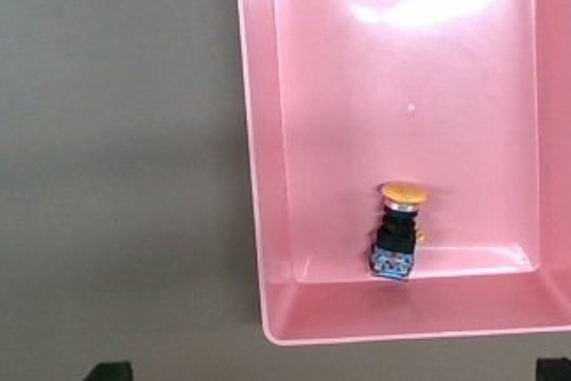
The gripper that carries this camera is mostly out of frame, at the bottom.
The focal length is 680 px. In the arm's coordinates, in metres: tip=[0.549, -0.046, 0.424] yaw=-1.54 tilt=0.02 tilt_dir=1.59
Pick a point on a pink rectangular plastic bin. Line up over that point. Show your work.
Pink rectangular plastic bin: at (409, 23)
Where the gripper would land: (375, 133)
Offset right in the image ≈ 0.030 m
Offset up in the image ≈ 0.094 m
Image right, in the arm's axes = (cos(yaw), sin(yaw)) = (cos(-1.54), sin(-1.54)) = (0.031, -1.000)
Image up, in the arm's axes = (-sin(yaw), cos(yaw)) = (1.000, 0.031)
Move = offset right × image right + offset up × image up = 0.030 × (0.031, -1.000) + 0.094 × (1.000, 0.031) = (0.095, -0.027) m
Goal = tip + move = (0.549, -0.046) + (0.095, -0.027) = (0.644, -0.073) m
Distance to move = √(0.095² + (-0.027)²) = 0.099 m
Lined up to begin with (within 0.02 m)? 0.099 ≥ 0.02, so no
